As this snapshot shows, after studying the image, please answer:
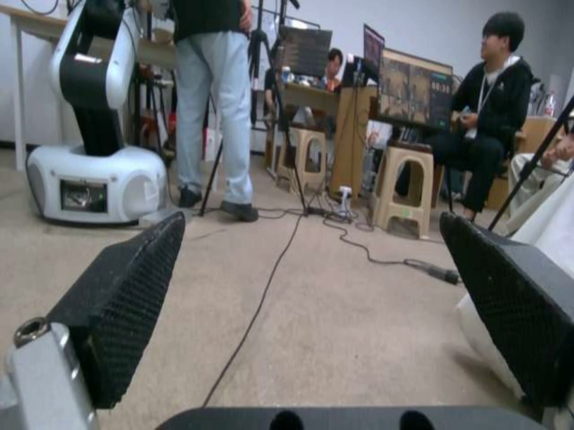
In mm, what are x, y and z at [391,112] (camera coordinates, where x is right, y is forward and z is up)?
(625, 1739, 473)

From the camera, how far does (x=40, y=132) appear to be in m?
2.171

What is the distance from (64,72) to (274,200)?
1.203m

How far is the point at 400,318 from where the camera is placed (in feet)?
3.272

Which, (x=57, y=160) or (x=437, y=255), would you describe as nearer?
(x=57, y=160)

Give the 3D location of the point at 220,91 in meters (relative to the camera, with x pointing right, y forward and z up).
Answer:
(-0.319, 1.385, 0.453)

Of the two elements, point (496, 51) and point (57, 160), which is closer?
point (57, 160)

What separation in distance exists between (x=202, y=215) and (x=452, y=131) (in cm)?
166.4

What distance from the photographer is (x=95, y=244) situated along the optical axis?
1.117 meters

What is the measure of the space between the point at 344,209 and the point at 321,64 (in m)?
1.054

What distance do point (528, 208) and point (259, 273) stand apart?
4.328 feet

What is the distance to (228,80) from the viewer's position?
135.8 centimetres

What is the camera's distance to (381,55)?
170.8 centimetres

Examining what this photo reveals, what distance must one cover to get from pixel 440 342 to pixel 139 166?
1225 mm

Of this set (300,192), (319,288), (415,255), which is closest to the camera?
(319,288)

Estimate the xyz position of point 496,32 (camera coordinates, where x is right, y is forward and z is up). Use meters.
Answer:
(1.412, 1.937, 0.939)

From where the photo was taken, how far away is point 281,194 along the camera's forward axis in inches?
84.41

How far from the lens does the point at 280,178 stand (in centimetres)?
235.8

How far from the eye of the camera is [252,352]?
733 mm

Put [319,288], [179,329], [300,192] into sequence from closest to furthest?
[179,329] < [319,288] < [300,192]

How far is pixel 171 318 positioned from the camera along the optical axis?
0.793 meters

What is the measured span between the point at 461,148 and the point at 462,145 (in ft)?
0.052
